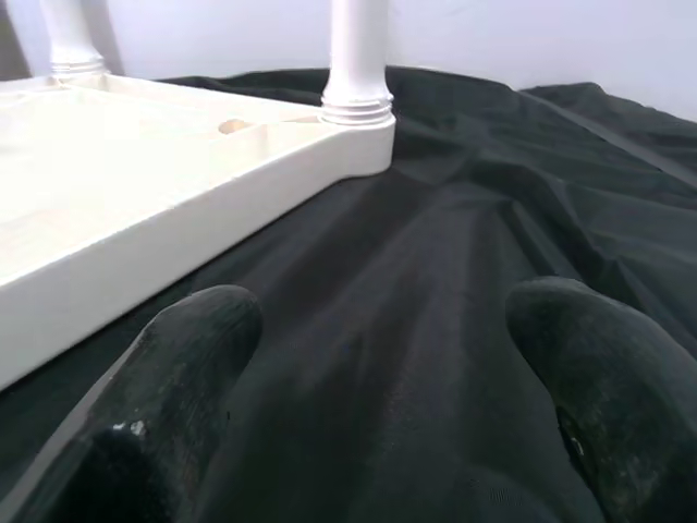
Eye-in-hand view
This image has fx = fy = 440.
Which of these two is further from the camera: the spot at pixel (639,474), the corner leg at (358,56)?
The corner leg at (358,56)
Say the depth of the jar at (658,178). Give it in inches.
No jar in view
